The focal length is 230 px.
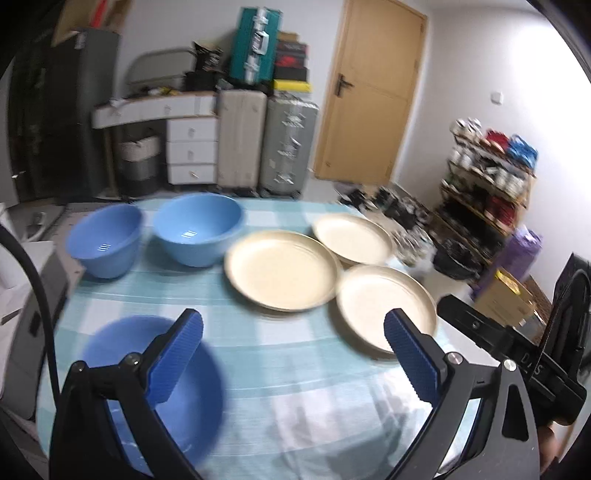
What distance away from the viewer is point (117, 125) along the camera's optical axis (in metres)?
1.106

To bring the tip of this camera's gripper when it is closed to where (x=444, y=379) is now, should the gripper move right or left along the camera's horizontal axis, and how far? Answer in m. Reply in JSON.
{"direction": "right", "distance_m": 0.054}

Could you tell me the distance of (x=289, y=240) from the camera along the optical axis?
1.515 feet

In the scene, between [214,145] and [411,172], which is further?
[411,172]

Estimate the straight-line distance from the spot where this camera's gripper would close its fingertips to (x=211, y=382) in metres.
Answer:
0.140

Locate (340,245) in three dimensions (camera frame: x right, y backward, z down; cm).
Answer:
(10.3, -48.9, 0.2)

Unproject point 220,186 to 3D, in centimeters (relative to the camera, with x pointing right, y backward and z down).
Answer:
(-50.7, -149.3, -40.6)

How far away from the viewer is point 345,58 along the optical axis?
1.423 m

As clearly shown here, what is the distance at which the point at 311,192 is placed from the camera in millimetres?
1860

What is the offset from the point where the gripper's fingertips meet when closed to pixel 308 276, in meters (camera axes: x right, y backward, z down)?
(0.026, -0.268, 0.021)

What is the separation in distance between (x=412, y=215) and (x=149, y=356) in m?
1.862

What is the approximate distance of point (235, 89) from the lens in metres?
1.141

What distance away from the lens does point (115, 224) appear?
0.354 m

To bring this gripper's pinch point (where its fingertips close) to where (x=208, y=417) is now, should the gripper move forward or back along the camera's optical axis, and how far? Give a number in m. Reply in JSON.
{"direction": "forward", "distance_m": 0.040}

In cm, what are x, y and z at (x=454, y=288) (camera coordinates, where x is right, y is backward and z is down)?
(78.2, -89.0, 21.3)

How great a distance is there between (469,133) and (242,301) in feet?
5.501

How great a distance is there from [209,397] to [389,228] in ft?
5.249

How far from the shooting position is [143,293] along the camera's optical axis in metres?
0.295

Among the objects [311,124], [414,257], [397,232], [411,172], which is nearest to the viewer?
[414,257]

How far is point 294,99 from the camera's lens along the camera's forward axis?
1267 millimetres

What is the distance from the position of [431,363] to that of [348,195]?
1756 millimetres

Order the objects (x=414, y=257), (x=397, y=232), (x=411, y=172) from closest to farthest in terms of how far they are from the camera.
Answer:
(x=414, y=257)
(x=397, y=232)
(x=411, y=172)

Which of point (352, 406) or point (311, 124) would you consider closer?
point (352, 406)

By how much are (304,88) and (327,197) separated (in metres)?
0.896

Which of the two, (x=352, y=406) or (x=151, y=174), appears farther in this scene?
(x=151, y=174)

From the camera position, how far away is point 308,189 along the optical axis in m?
1.879

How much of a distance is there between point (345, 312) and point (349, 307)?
0.018 metres
